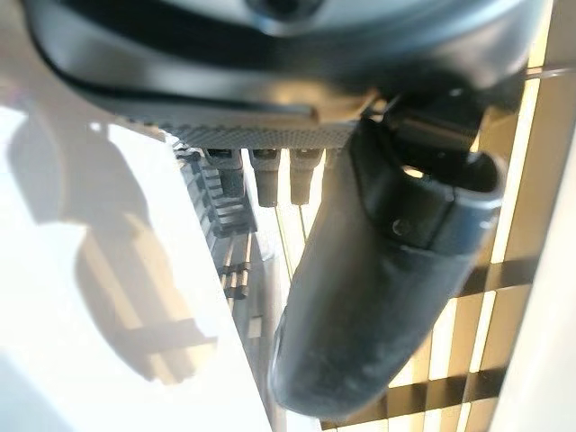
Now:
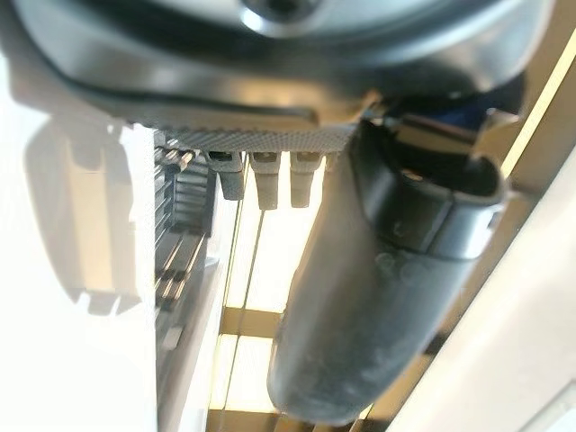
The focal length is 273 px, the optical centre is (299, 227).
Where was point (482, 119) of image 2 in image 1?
on the gripper
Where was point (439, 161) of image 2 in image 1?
on the gripper
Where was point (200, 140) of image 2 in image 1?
on the gripper
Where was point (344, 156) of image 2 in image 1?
on the gripper
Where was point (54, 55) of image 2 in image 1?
on the gripper
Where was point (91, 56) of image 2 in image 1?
on the gripper
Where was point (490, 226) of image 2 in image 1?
on the gripper
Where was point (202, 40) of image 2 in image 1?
on the gripper
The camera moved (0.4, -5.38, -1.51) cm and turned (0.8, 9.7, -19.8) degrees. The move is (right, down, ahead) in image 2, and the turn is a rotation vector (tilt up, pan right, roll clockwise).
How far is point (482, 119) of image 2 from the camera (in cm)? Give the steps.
In image 1: it moves with the camera, so can't triangulate
Estimated depth ≈ 5.0 cm
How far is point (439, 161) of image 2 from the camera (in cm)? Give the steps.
In image 1: it moves with the camera, so can't triangulate
Estimated depth ≈ 4.9 cm
